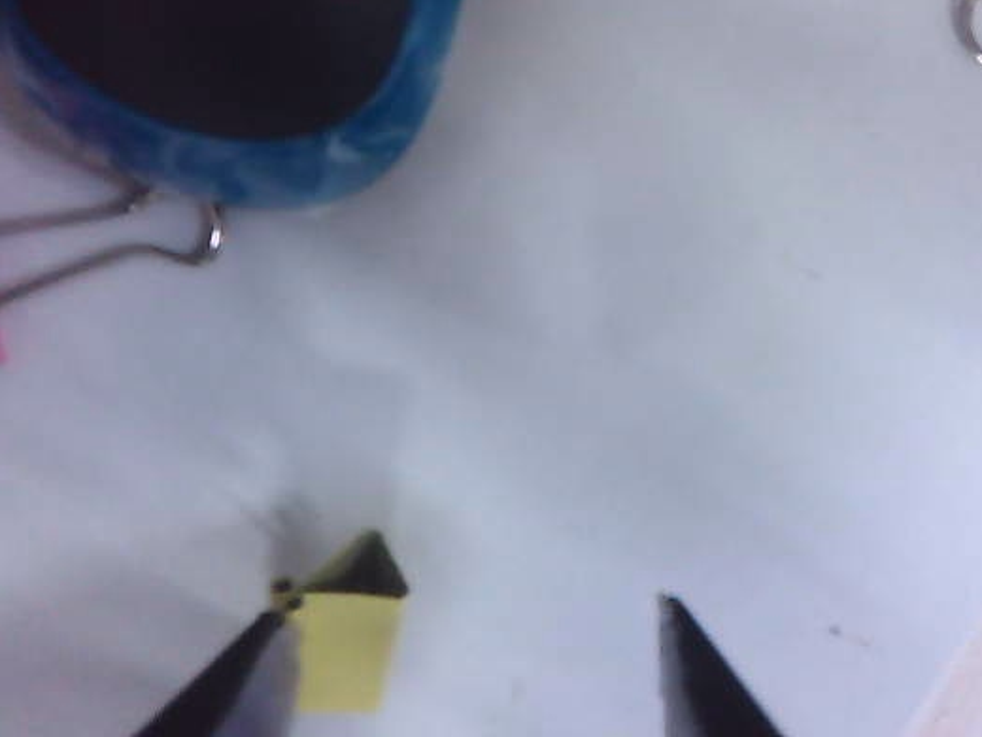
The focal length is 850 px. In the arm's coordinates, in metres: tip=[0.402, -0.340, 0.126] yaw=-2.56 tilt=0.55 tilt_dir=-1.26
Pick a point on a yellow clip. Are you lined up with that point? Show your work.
Yellow clip: at (346, 634)
Spot straight below the gripper: (456, 534)
Offset right in the image ≈ -0.015 m
Offset up in the image ≈ -0.006 m
Image right, in the arm's axes = (cos(yaw), sin(yaw)) = (cos(-2.56), sin(-2.56)) = (-0.836, -0.549)
Image up, in the arm's axes = (-sin(yaw), cos(yaw)) = (0.549, -0.836)
Move = offset right × image right + offset up × image up = -0.015 × (-0.836, -0.549) + (-0.006) × (0.549, -0.836) = (0.009, 0.013) m
New position = tip + move = (0.402, -0.340) + (0.009, 0.013) = (0.411, -0.327) m
Distance to move = √(0.009² + 0.013²) = 0.016 m
Lined up (within 0.02 m)? 0.016 < 0.02, so yes
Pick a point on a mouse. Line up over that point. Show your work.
Mouse: at (221, 0)
Spot straight below the gripper: (456, 534)
Offset right in the image ≈ -0.029 m
Offset up in the image ≈ 0.068 m
Image right, in the arm's axes = (cos(yaw), sin(yaw)) = (cos(-2.56), sin(-2.56)) = (-0.836, -0.549)
Image up, in the arm's axes = (-sin(yaw), cos(yaw)) = (0.549, -0.836)
Move = offset right × image right + offset up × image up = -0.029 × (-0.836, -0.549) + 0.068 × (0.549, -0.836) = (0.062, -0.041) m
New position = tip + move = (0.402, -0.340) + (0.062, -0.041) = (0.464, -0.381) m
Distance to move = √(0.062² + (-0.041)²) = 0.074 m
Lined up to begin with (within 0.02 m)? 0.074 ≥ 0.02, so no
